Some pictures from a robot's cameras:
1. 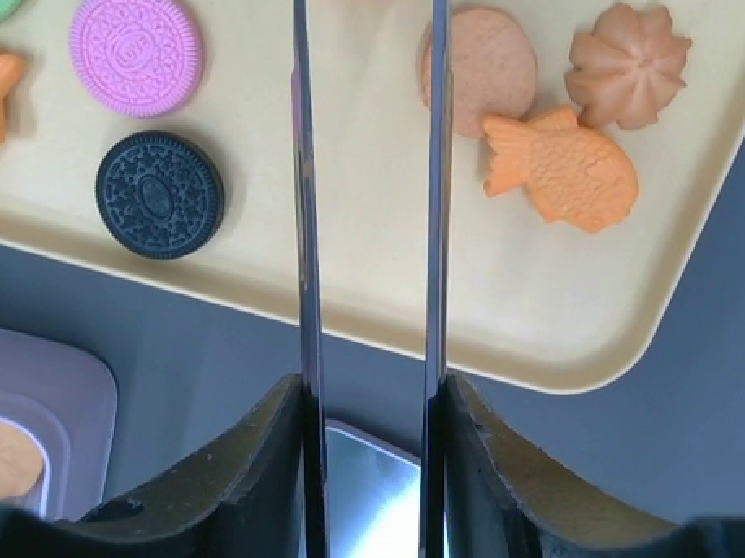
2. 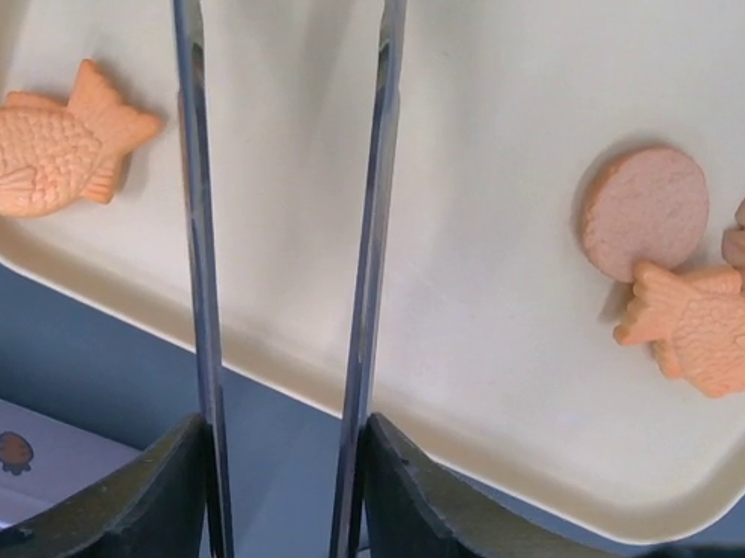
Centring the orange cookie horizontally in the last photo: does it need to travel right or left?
left

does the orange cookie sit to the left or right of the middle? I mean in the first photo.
right

